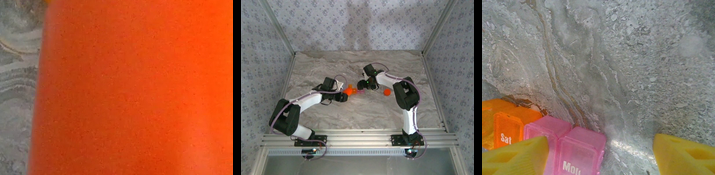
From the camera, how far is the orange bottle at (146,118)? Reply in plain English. The orange bottle at (146,118) has a depth from the camera of 58 mm.
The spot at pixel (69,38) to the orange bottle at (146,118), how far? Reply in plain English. The vector from the spot at pixel (69,38) to the orange bottle at (146,118) has a length of 23 mm.
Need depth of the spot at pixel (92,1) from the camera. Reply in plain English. Along the camera's viewing axis, the spot at pixel (92,1) is 68 mm out.
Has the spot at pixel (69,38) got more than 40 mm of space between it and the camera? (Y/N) Y
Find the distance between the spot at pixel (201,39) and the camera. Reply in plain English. The distance between the lens and the spot at pixel (201,39) is 65 mm.
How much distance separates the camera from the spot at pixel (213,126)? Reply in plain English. The spot at pixel (213,126) has a depth from the camera of 60 mm.
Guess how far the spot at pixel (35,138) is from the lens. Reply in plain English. The range from the camera to the spot at pixel (35,138) is 68 mm.
